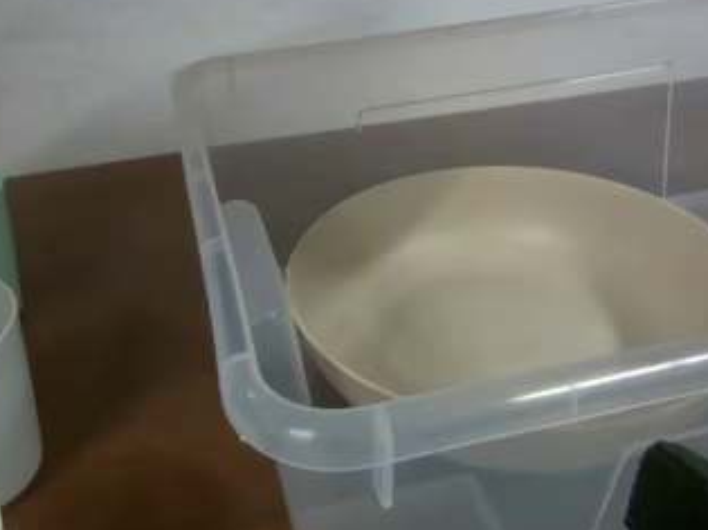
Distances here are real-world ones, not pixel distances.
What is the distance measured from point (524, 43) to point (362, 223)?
0.440 feet

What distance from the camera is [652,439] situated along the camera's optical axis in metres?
0.197

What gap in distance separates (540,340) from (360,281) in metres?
0.095

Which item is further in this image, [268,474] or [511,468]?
[268,474]

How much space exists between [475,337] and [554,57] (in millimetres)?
164

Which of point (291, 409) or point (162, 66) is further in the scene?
point (162, 66)

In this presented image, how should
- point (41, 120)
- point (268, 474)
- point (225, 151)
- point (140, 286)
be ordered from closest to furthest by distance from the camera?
point (268, 474), point (225, 151), point (140, 286), point (41, 120)

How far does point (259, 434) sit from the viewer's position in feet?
0.564

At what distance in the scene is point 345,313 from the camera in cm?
36.2

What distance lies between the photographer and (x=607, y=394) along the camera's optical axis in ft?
0.563

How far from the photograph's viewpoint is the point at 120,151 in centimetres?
60.3

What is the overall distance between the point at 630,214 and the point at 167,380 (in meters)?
0.251

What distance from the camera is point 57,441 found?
1.121 ft

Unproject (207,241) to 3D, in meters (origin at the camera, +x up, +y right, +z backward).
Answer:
(0.007, -0.046, -0.226)

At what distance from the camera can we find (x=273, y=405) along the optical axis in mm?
175

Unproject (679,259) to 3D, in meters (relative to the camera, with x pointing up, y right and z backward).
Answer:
(0.003, 0.153, -0.357)

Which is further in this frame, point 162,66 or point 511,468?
point 162,66

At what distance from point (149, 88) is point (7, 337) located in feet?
1.154

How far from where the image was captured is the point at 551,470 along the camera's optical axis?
0.198 metres

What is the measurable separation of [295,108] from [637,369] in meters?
0.257

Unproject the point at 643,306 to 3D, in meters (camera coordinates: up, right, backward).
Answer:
(-0.019, 0.137, -0.360)

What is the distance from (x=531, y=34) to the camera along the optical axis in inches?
15.84

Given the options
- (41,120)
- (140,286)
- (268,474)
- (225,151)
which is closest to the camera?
(268,474)
